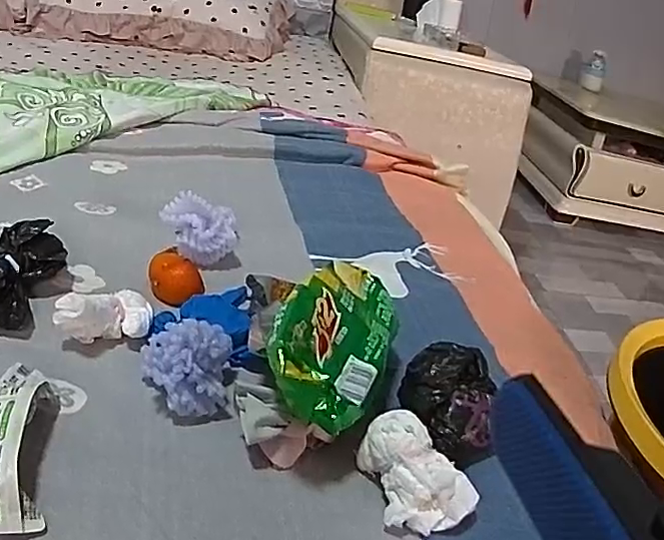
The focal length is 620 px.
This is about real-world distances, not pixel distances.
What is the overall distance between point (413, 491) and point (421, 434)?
36mm

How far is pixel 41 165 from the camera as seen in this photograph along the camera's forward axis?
71.9cm

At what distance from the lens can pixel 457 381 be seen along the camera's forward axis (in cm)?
39.4

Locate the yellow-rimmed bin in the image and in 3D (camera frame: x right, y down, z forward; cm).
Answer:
(648,335), at (31.2, 6.8, 54.6)

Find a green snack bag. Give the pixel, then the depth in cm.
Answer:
[332,345], 38.0 cm

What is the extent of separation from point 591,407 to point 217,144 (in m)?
0.600

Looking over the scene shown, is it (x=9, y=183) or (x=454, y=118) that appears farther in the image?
(x=454, y=118)

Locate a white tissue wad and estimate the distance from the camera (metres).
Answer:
(418, 475), 0.343 metres

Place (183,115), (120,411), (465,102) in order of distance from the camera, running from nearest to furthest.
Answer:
(120,411), (183,115), (465,102)

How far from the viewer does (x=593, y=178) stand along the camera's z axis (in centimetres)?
220.1

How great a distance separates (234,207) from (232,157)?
0.528ft

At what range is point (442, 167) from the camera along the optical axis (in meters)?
0.857

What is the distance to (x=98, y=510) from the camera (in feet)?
1.005

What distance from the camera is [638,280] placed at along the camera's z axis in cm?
200.2

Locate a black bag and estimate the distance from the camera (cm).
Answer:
(447, 389), 39.1 cm

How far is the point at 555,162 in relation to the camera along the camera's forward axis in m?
2.343

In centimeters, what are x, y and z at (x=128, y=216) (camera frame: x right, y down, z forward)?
(-21.9, -5.6, 63.9)

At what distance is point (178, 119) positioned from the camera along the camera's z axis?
3.076 ft

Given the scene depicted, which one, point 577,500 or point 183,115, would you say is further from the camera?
point 183,115

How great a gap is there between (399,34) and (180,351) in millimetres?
1425

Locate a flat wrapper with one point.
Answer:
[12, 450]

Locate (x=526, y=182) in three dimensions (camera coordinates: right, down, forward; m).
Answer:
(0.869, -0.368, 2.623)
